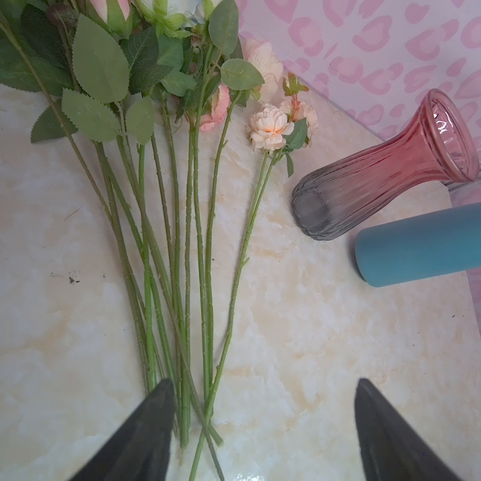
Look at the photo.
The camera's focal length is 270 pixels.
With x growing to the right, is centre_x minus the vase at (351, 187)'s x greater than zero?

no

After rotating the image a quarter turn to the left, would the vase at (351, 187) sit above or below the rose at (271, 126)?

above

